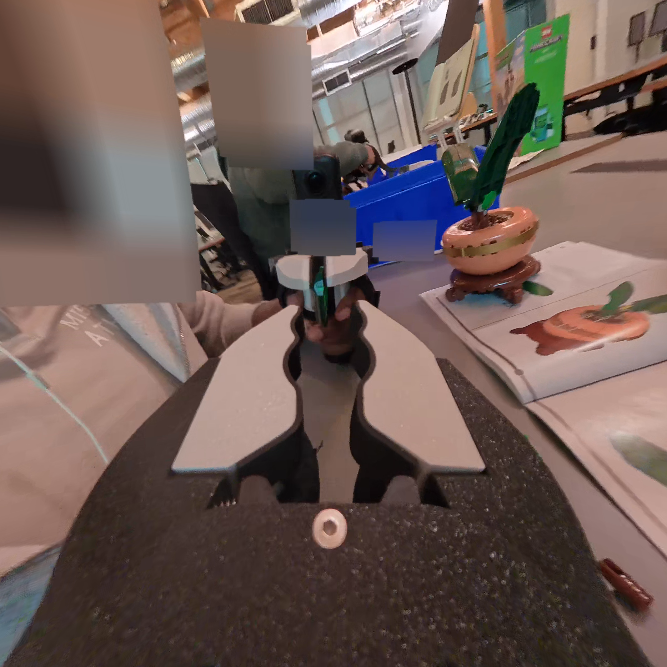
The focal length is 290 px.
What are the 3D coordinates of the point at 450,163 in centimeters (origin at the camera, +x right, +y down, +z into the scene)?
(12.2, -17.8, 30.0)

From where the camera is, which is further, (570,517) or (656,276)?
(656,276)

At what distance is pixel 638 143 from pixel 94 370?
3.066 feet

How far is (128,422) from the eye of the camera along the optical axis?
0.707 feet

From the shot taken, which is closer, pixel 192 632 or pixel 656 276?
pixel 192 632

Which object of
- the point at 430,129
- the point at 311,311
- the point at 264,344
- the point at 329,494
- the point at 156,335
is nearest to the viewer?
the point at 264,344

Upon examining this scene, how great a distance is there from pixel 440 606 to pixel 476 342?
0.227 m

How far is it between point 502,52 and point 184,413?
116.4 cm

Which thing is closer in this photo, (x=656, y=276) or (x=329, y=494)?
(x=329, y=494)

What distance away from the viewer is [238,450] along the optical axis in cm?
6.6

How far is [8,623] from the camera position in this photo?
12.7 centimetres

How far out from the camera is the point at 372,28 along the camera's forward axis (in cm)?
476.8

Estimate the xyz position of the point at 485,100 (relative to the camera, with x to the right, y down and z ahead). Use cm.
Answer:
(249.0, -380.7, 468.3)

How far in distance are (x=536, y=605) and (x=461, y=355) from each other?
0.212 m

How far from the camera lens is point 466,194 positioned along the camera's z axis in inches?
11.02

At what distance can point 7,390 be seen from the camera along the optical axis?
17.7cm

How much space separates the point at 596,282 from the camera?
253 mm

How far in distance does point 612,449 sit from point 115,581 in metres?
0.197

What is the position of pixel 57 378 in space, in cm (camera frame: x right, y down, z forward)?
(-19.1, 3.1, 19.8)

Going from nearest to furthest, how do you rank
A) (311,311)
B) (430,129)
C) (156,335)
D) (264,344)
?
(264,344)
(311,311)
(156,335)
(430,129)

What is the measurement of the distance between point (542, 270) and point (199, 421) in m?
0.353

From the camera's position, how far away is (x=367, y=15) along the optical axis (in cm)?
451.2

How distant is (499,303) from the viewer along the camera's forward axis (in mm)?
280
